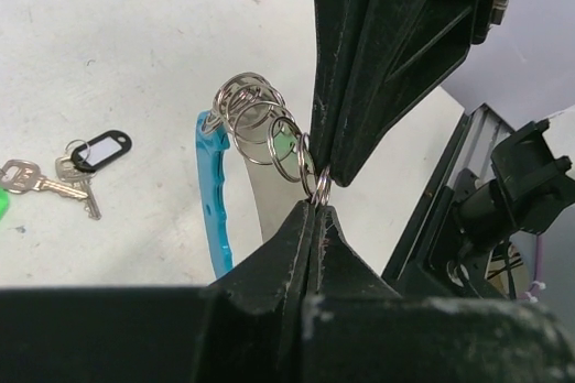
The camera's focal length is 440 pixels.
To make the coil bump the silver key seen at x=65, y=170 by a sideways shove, should the shove go rightward or leftward, as the camera sees it? leftward
Should I advise someone starting from the coil to search to the left in the image for the silver key seen at x=65, y=170? yes
